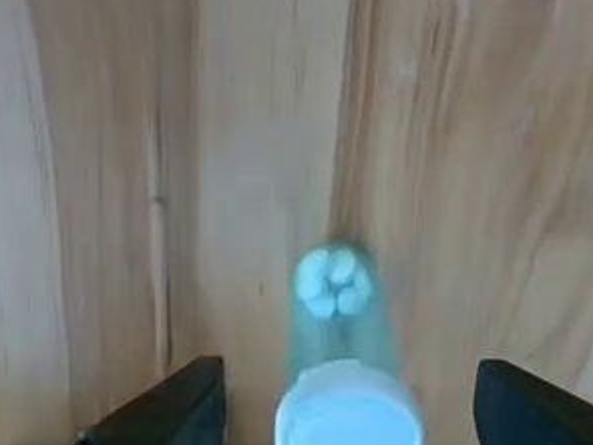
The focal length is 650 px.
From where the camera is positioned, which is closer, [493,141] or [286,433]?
[286,433]

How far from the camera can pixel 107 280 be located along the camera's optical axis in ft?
0.567

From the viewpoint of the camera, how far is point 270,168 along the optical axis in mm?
159

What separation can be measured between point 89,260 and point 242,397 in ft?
0.195

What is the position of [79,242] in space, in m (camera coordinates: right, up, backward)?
(-0.056, -0.005, -0.168)

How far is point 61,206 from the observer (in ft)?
0.537

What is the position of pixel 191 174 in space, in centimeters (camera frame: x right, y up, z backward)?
(-2.5, 1.1, -16.0)

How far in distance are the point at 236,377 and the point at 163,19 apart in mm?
98

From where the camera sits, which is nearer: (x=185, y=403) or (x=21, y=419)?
(x=185, y=403)

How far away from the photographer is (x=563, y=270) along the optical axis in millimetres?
171

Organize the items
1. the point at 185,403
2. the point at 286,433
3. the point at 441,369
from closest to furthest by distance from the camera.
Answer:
the point at 185,403, the point at 286,433, the point at 441,369

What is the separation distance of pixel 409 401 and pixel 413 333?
0.064m

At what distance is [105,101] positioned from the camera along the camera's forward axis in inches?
6.01

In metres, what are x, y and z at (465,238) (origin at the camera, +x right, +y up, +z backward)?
(0.043, -0.004, -0.167)

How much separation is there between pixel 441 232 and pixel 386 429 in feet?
0.213

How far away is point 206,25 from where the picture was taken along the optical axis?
14.6 cm

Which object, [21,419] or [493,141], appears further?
[21,419]

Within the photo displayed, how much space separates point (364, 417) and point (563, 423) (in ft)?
0.138

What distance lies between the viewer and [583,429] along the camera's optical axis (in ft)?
0.252

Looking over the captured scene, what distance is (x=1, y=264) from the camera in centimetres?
17.1

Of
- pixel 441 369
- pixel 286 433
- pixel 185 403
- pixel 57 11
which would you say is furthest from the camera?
pixel 441 369

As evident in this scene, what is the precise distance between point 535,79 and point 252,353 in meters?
0.102

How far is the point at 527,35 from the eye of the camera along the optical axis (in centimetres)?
14.6
